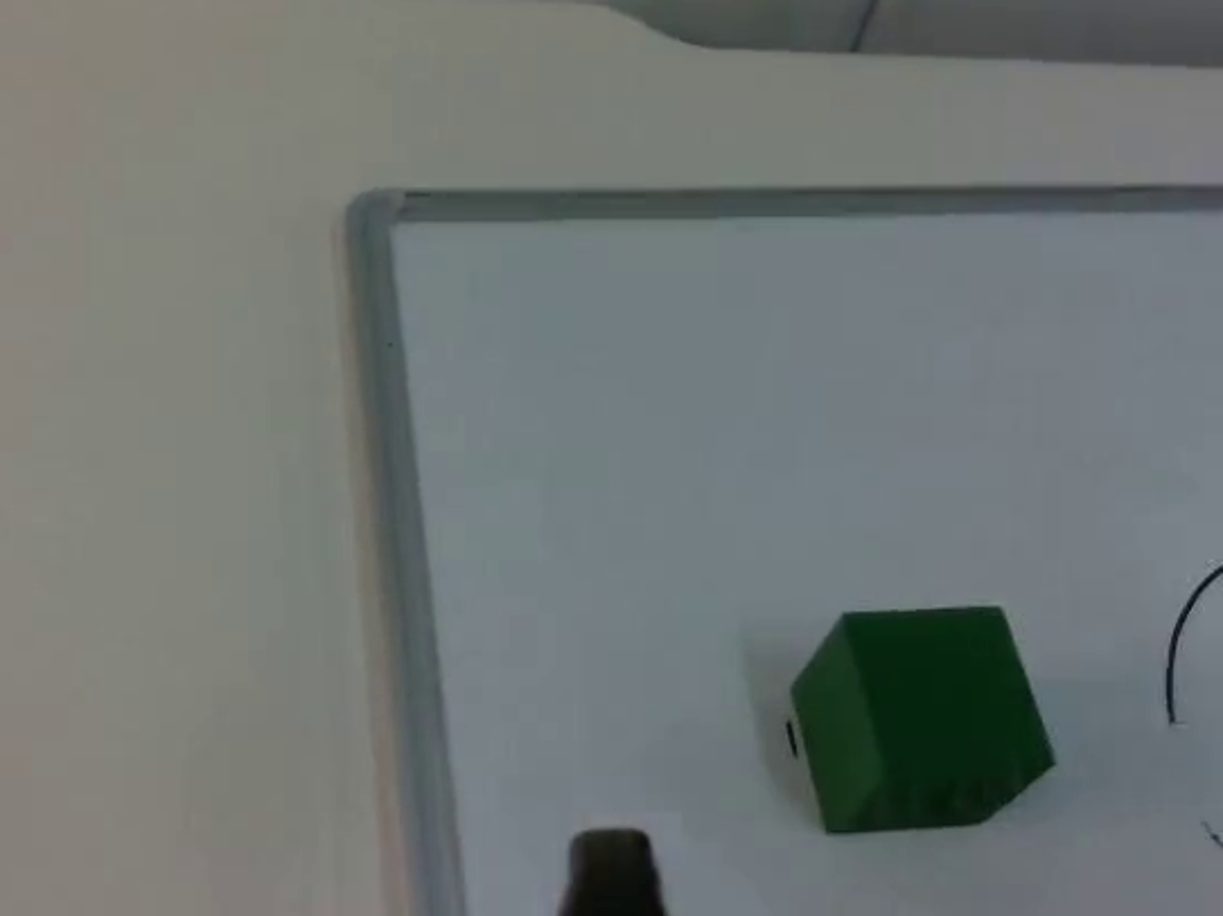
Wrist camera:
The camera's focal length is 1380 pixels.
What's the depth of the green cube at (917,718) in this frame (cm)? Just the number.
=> 37.7
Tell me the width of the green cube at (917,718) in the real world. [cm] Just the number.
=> 7.3
